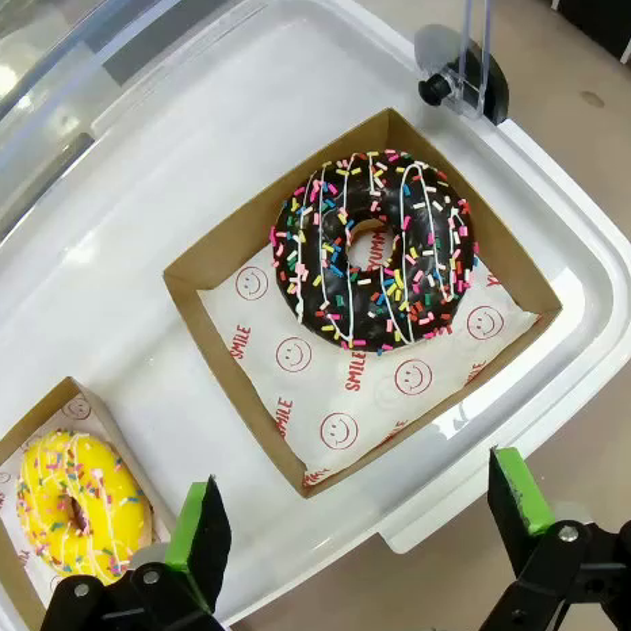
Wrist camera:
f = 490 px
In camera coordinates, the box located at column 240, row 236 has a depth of 23.9 centimetres.
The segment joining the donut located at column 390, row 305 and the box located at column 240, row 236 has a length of 8.6 centimetres.
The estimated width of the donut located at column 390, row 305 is 8.9 centimetres.
